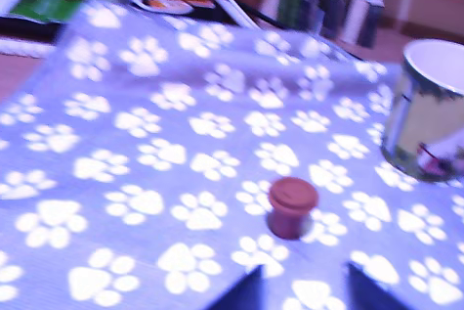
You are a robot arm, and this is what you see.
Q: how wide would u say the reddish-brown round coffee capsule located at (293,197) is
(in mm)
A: roughly 25 mm
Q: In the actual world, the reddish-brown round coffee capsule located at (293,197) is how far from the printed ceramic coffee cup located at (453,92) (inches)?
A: roughly 5.1 in
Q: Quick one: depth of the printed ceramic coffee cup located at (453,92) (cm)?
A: roughly 28.8 cm
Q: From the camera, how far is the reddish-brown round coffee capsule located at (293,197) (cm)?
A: roughly 25.5 cm
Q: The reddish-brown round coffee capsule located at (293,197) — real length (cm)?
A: roughly 3.7 cm
